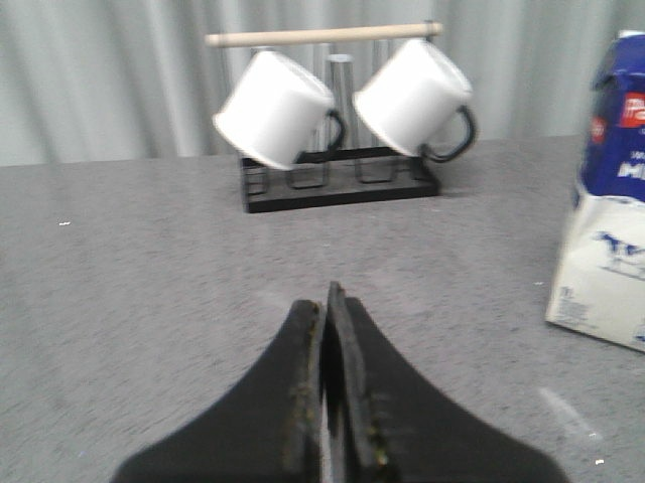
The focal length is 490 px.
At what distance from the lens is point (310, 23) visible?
2.088ft

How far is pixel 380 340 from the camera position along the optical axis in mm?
96

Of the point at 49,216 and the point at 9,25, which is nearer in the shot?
the point at 49,216

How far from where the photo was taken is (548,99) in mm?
758

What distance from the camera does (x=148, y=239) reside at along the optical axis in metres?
0.510

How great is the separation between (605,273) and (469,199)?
0.238 m

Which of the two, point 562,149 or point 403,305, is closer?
point 403,305

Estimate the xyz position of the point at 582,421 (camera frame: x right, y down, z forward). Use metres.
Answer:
(0.159, 0.124, 0.306)

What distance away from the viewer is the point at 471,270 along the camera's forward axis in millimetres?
446

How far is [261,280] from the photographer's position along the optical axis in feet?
1.456

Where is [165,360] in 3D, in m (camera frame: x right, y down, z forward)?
(-0.115, 0.103, 0.362)

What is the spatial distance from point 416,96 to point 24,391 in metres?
0.405

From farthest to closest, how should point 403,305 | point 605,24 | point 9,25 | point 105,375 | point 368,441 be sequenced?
point 605,24, point 9,25, point 403,305, point 105,375, point 368,441

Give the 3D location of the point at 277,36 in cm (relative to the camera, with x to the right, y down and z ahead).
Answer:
(-4.8, -19.2, 52.1)

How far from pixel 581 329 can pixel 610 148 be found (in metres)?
0.139

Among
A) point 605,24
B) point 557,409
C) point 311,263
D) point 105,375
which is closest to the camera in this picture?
point 557,409

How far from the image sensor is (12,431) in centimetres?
31.4

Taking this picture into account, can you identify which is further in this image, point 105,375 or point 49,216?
point 49,216

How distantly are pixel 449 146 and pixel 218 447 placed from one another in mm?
685

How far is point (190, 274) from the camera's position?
1.493 ft

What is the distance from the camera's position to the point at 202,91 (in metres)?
0.679

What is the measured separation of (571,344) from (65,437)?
348 mm

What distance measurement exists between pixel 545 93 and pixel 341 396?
30.64 inches
